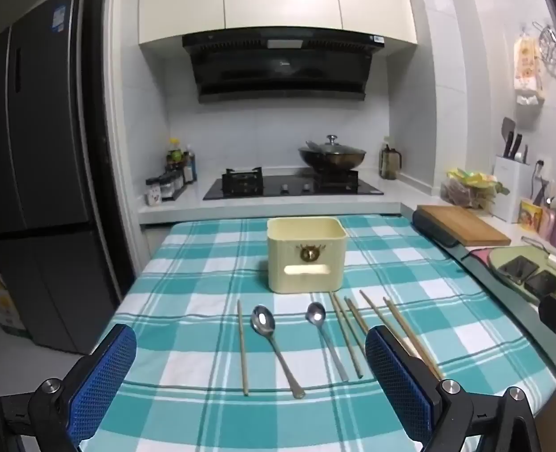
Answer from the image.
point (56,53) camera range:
25.1 in.
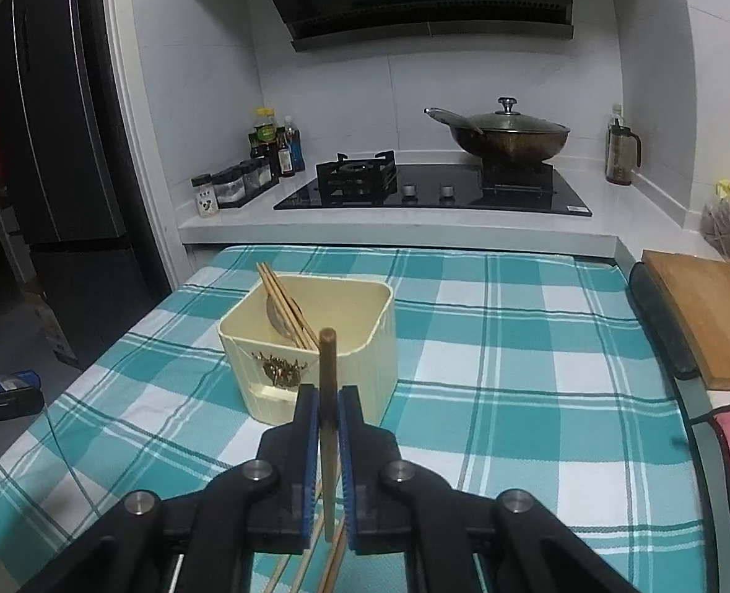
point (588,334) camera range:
18.8 in.
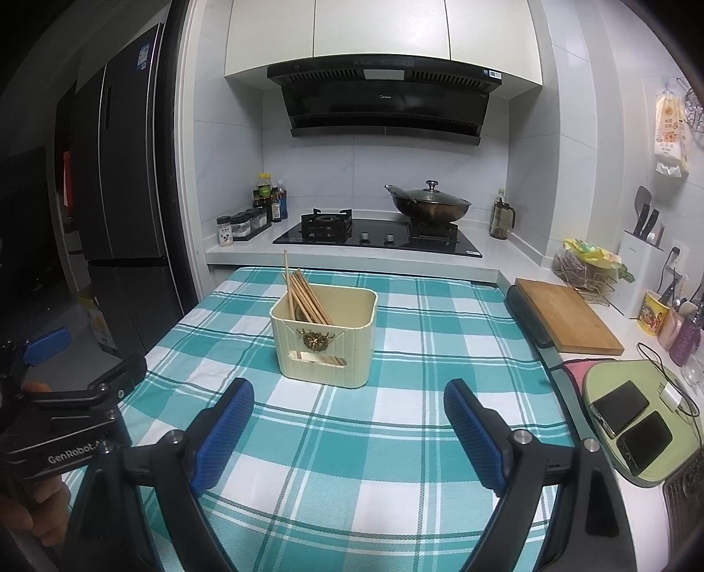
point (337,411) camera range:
15.7 in.
